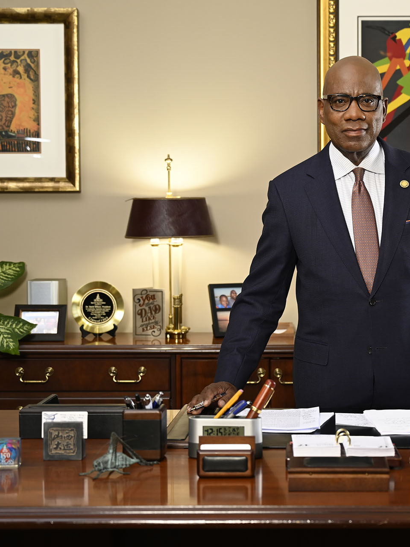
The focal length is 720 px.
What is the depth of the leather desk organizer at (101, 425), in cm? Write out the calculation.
Opposite edges: (19, 421), (167, 431)
Actual size across the view: about 33.3 cm
Apparent size = sqrt((167 - 19)^2 + (431 - 421)^2) = 148 px
Distance from the camera = focal length * actual size / apparent size = 720 * 33.3 / 148 = 162.0 cm
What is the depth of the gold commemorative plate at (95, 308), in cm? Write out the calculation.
Opposite edges: (97, 281), (97, 335)
Actual size across the view: about 26.1 cm
Apparent size = 335 - 281 = 54 px
Distance from the camera = focal length * actual size / apparent size = 720 * 26.1 / 54 = 348.0 cm
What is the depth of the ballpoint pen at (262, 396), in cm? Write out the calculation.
Opposite edges: (273, 380), (251, 418)
Actual size across the view: about 9.5 cm
Apparent size = sqrt((273 - 251)^2 + (418 - 380)^2) = 44 px
Distance from the camera = focal length * actual size / apparent size = 720 * 9.5 / 44 = 155.5 cm
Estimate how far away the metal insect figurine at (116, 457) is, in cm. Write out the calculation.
Opposite edges: (111, 432), (158, 463)
Actual size across the view: about 11.1 cm
Apparent size = sqrt((158 - 111)^2 + (463 - 432)^2) = 56 px
Distance from the camera = focal length * actual size / apparent size = 720 * 11.1 / 56 = 142.7 cm
